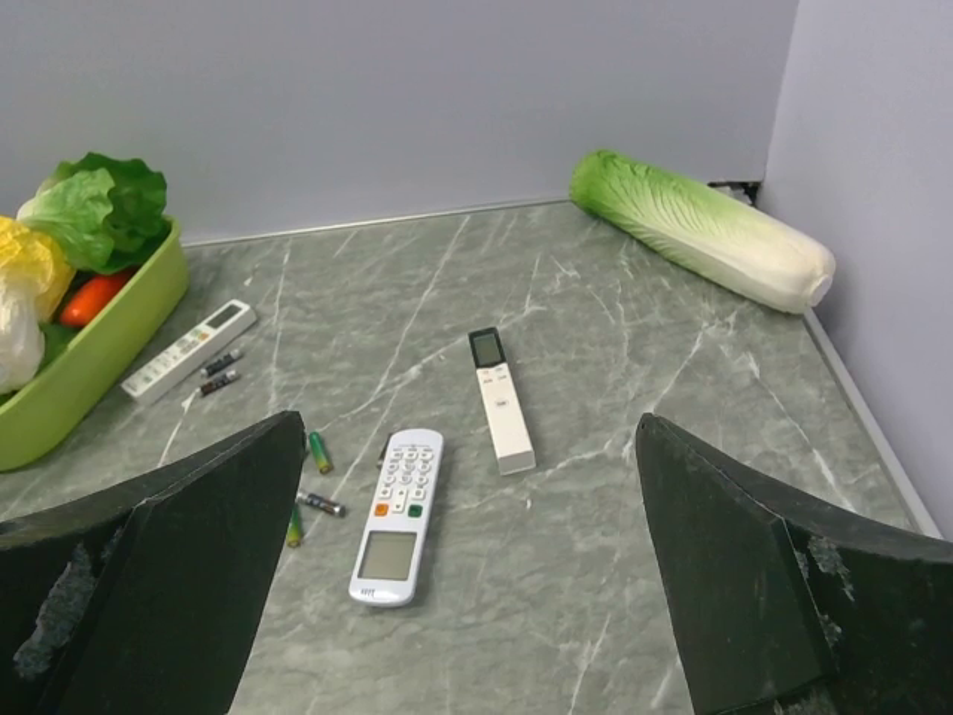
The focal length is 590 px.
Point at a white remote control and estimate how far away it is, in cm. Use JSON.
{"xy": [395, 529], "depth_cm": 42.6}
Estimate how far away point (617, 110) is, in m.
0.686
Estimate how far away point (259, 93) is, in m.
0.686
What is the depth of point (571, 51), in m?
0.642
